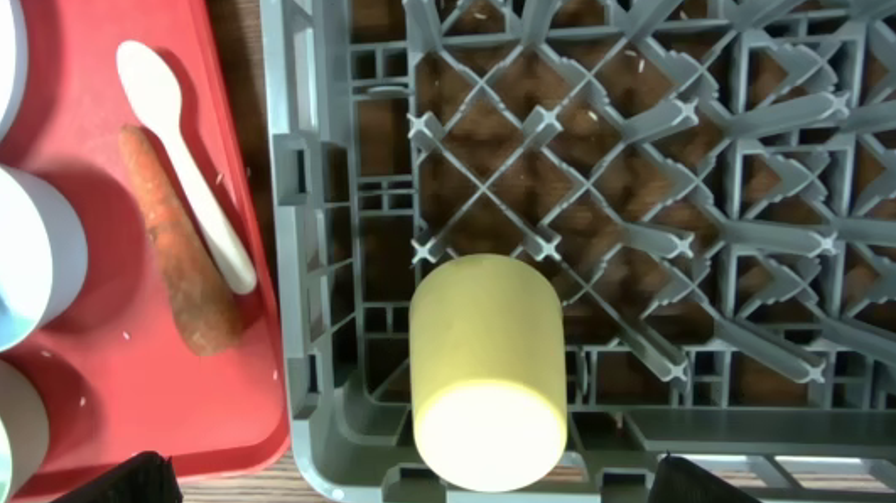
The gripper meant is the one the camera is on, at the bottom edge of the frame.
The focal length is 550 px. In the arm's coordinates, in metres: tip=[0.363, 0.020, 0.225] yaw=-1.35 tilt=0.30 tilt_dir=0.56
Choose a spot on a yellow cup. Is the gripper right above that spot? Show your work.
Yellow cup: at (488, 331)
Going straight down, the gripper lands at: (442, 327)
Gap right in the image ≈ 0.017 m
Gap up in the image ≈ -0.001 m
Image right, in the arm's axes = (cos(yaw), sin(yaw)) = (cos(-1.35), sin(-1.35)) = (0.219, -0.976)
Image up, in the arm's axes = (-sin(yaw), cos(yaw)) = (0.976, 0.219)
Move = gap right × image right + gap up × image up = 0.017 × (0.219, -0.976) + (-0.001) × (0.976, 0.219) = (0.003, -0.017) m
Target = tip + move = (0.363, 0.020) + (0.003, -0.017) = (0.366, 0.003) m
Distance to move = √(0.003² + (-0.017)²) = 0.017 m
Lined up (within 0.02 m)? 0.017 < 0.02, so yes
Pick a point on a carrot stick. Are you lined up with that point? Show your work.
Carrot stick: at (199, 296)
Going straight down, the gripper lands at: (442, 327)
Gap right in the image ≈ -0.141 m
Gap up in the image ≈ -0.006 m, after correcting for the viewing angle (in raw pixels, the point is above the landing spot)
Image right, in the arm's axes = (cos(yaw), sin(yaw)) = (cos(-1.35), sin(-1.35)) = (0.219, -0.976)
Image up, in the arm's axes = (-sin(yaw), cos(yaw)) = (0.976, 0.219)
Move = gap right × image right + gap up × image up = -0.141 × (0.219, -0.976) + (-0.006) × (0.976, 0.219) = (-0.037, 0.136) m
Target = tip + move = (0.363, 0.020) + (-0.037, 0.136) = (0.326, 0.156) m
Distance to move = √((-0.037)² + 0.136²) = 0.141 m
Lined up (within 0.02 m)? 0.141 ≥ 0.02, so no
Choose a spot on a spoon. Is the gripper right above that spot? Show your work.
Spoon: at (151, 85)
Going straight down, the gripper lands at: (442, 327)
Gap right in the image ≈ -0.177 m
Gap up in the image ≈ 0.115 m
Image right, in the arm's axes = (cos(yaw), sin(yaw)) = (cos(-1.35), sin(-1.35)) = (0.219, -0.976)
Image up, in the arm's axes = (-sin(yaw), cos(yaw)) = (0.976, 0.219)
Move = gap right × image right + gap up × image up = -0.177 × (0.219, -0.976) + 0.115 × (0.976, 0.219) = (0.073, 0.198) m
Target = tip + move = (0.363, 0.020) + (0.073, 0.198) = (0.436, 0.218) m
Distance to move = √(0.073² + 0.198²) = 0.211 m
Lined up (within 0.02 m)? 0.211 ≥ 0.02, so no
